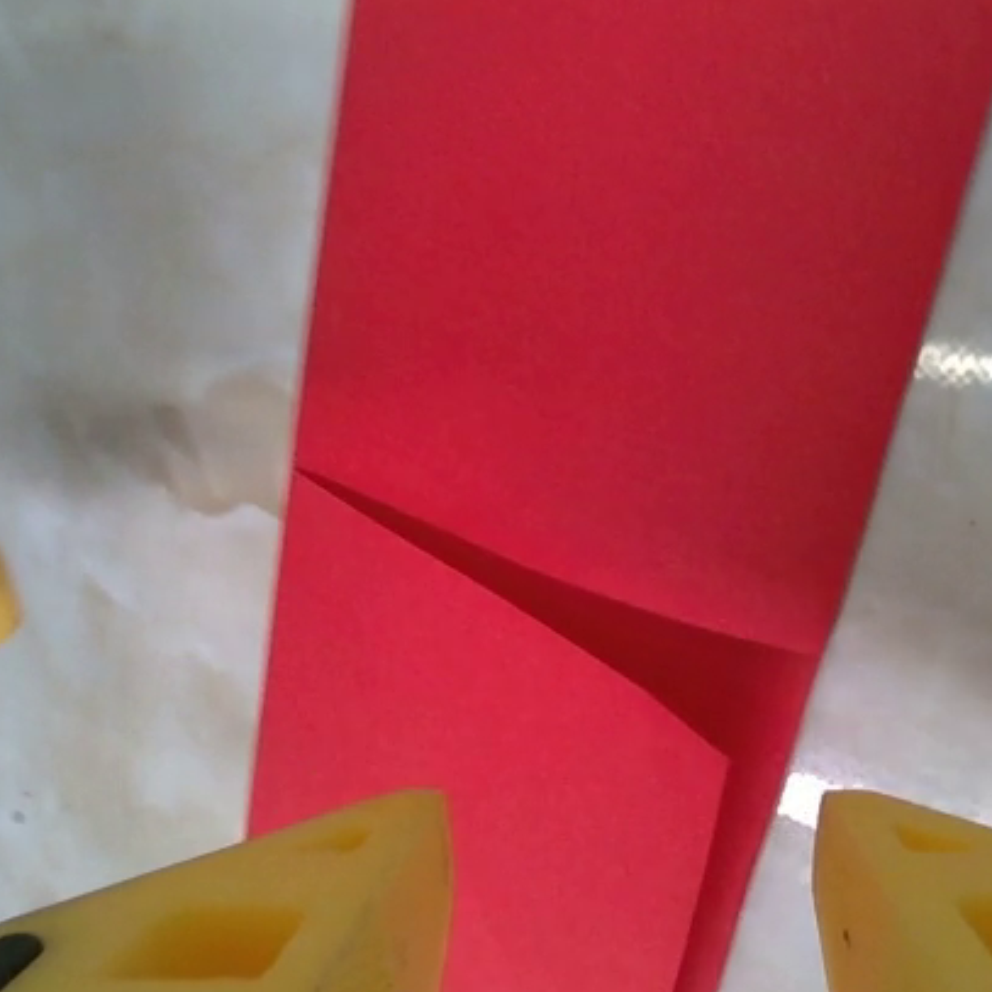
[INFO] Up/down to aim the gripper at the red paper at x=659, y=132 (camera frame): up
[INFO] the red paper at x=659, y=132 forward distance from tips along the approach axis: 0.057 metres
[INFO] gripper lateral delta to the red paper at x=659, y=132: right by 0.003 metres
